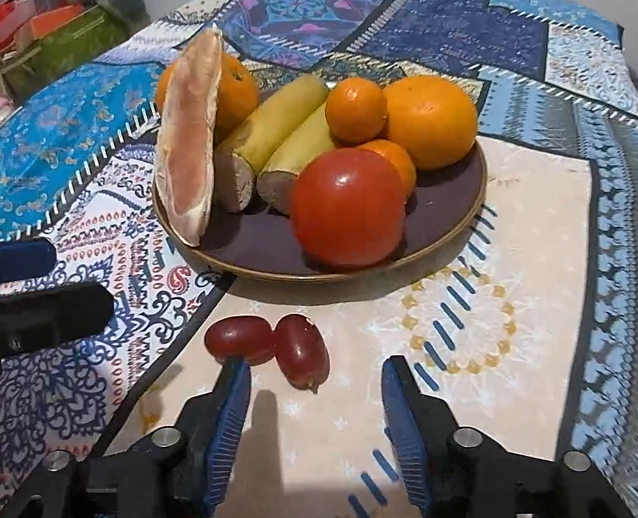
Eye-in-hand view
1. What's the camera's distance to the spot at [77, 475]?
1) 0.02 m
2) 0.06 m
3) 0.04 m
2) 0.06 m
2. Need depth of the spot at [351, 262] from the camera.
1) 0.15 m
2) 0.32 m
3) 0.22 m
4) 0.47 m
1) 0.15 m
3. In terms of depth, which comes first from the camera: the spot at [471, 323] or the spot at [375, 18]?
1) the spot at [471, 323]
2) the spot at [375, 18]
1) the spot at [471, 323]
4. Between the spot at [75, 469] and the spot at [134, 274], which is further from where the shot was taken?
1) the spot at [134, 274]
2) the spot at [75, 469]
1) the spot at [134, 274]
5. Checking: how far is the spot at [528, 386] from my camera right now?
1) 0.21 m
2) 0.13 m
2) 0.13 m
